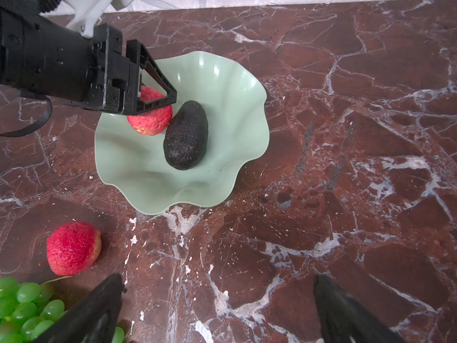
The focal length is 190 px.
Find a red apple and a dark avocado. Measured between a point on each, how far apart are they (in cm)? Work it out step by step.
Red apple: at (74, 241), depth: about 21.6 cm
Dark avocado: at (185, 143), depth: about 24.0 cm
Gap across the image: about 15.9 cm
Depth gap = 24.0 - 21.6 = 2.4 cm
Total distance = sqrt(gap across the image^2 + depth gap^2) = sqrt(15.9^2 + 2.4^2) = 16.1 cm
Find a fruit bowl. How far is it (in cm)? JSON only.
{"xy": [209, 79], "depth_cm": 29.3}
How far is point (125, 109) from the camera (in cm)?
18.6
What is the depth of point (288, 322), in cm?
19.9
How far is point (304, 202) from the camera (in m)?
0.24
